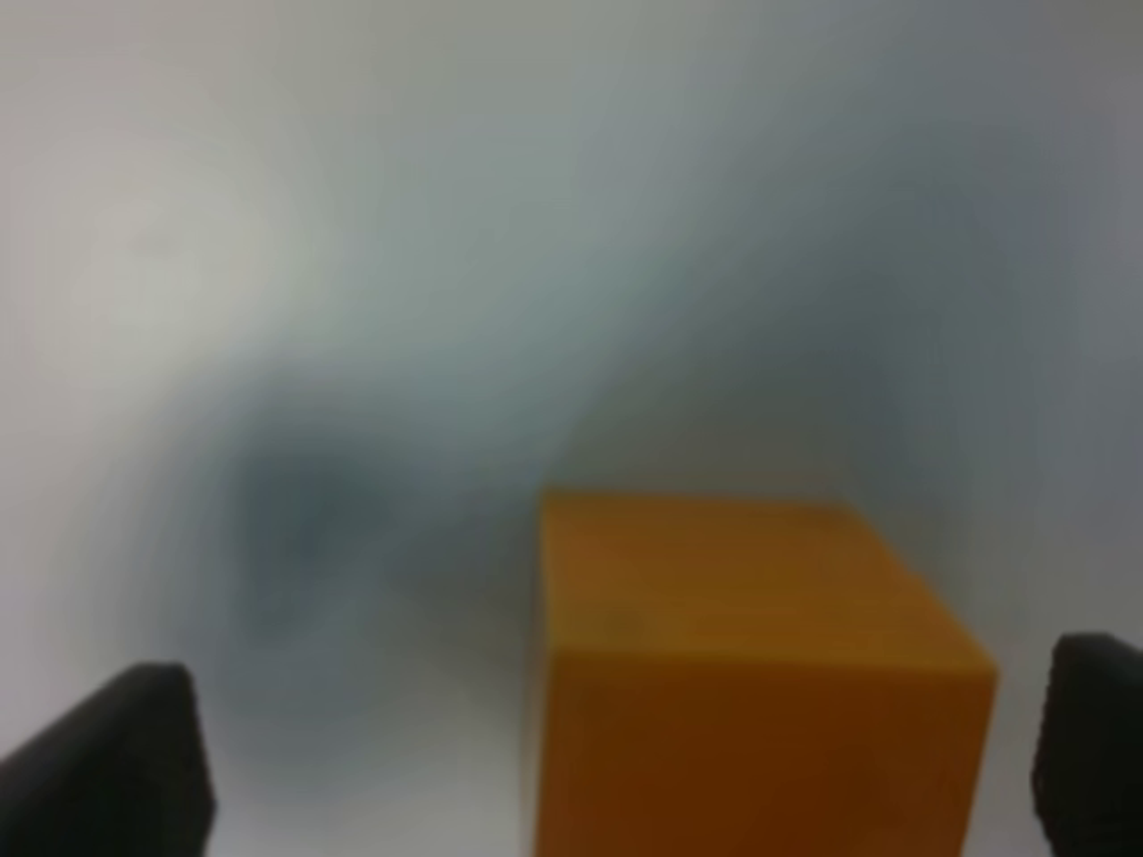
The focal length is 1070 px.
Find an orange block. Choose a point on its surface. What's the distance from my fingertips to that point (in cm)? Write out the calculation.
Where the fingertips would meet: pixel (609, 711), depth ≈ 12.0 cm
Orange block: pixel (750, 679), depth ≈ 9.2 cm
Ahead = object depth − fingertip depth = 9.2 − 12.0 = -2.8 cm
Right of the fingertips ≈ 1.1 cm
Down from the fingertips ≈ -1.0 cm
Total distance = √(ahead² + right² + down²) = √((-2.8)² + 1.1² + (-1.0)²) = 3.2 cm
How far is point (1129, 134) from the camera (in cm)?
12.2
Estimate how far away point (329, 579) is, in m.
0.130
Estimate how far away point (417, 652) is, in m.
0.133
